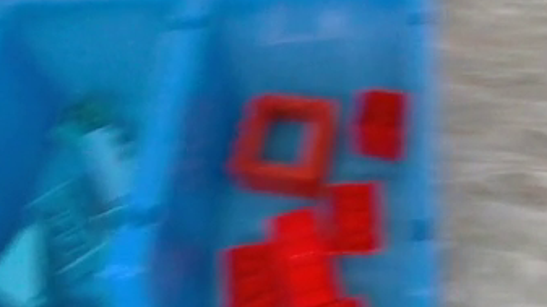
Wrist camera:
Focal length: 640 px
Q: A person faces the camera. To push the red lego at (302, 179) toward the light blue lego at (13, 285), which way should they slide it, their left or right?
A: right
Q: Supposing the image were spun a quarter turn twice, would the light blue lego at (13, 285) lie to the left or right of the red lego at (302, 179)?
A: right
